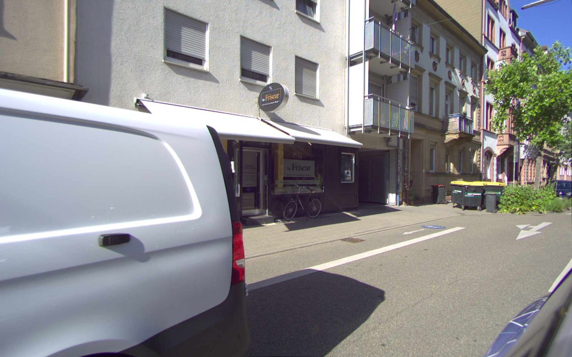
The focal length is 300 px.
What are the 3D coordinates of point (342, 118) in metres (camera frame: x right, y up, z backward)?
(2.46, 2.20, -12.00)

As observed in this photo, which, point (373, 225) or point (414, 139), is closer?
point (373, 225)

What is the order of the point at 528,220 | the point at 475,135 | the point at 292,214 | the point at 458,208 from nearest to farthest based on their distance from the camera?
the point at 292,214
the point at 528,220
the point at 458,208
the point at 475,135

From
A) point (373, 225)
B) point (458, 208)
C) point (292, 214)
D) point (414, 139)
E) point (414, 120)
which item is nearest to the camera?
point (373, 225)

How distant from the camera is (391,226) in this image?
9.40 meters

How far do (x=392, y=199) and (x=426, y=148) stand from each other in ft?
13.0

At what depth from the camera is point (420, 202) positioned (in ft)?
52.6

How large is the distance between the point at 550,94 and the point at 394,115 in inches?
316

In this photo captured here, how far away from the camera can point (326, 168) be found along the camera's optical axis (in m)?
11.4

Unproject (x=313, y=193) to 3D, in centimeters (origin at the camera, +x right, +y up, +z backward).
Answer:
(115, -65, -1075)

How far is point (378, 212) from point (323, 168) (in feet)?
9.91

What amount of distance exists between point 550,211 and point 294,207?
12.6 metres

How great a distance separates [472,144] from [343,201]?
14990 millimetres

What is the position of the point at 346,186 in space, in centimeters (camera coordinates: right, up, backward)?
(268, -45, -1220)

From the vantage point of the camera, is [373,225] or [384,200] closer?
[373,225]

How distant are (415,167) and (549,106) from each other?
6.56 meters

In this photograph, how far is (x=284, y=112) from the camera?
10008 millimetres

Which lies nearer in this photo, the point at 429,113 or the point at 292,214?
the point at 292,214

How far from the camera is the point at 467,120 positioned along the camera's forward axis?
1827 centimetres

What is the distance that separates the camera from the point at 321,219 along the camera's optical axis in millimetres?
10119

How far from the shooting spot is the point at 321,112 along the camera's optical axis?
1117cm

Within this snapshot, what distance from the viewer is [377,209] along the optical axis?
12.9 meters

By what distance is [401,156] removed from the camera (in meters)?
14.9
